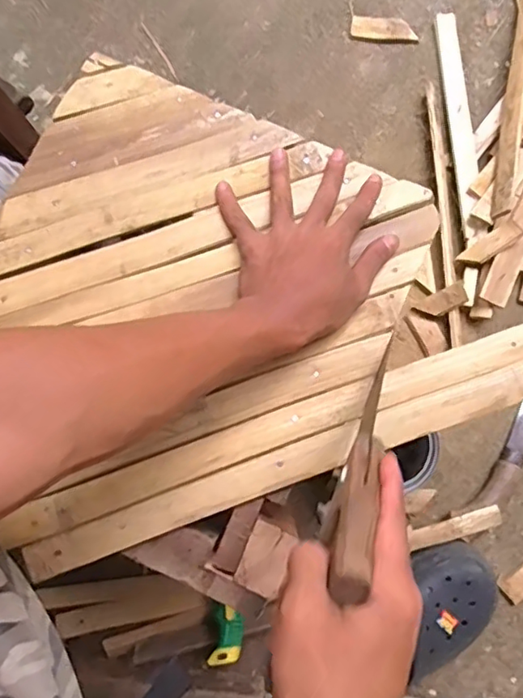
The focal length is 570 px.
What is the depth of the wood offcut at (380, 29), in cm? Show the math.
Edges: (349, 31), (417, 36)
Real size ≈ 10.1 cm
Size in pixels = √((417 − 349)² + (36 − 31)²) = 68 px
Depth = focal length × real size ÷ size in pixels = 570 × 10.1 ÷ 68 = 84.7 cm
